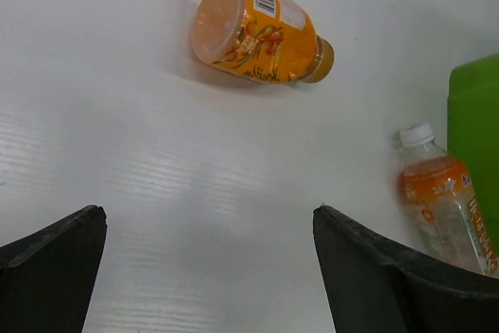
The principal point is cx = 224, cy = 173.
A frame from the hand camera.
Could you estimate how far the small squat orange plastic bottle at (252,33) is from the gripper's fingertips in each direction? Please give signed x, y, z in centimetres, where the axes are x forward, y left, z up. (9.9, -2.5, 10.9)
